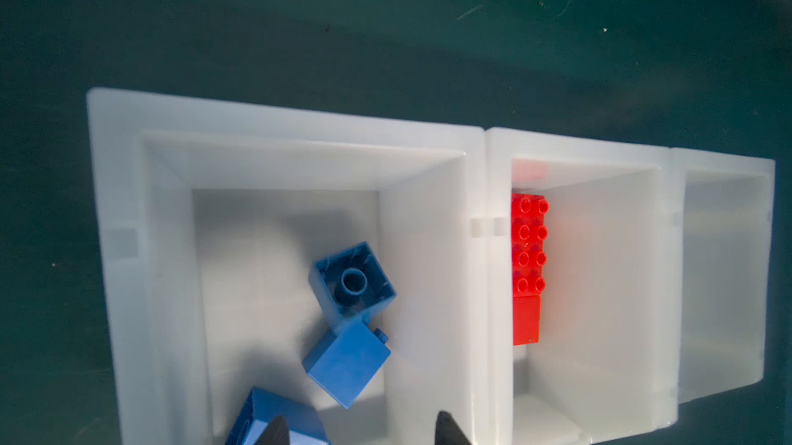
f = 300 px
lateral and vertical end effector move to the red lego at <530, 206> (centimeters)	right: 11.2 / up: 2.2
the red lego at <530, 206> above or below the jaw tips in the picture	above
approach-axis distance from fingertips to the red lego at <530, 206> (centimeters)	12.1
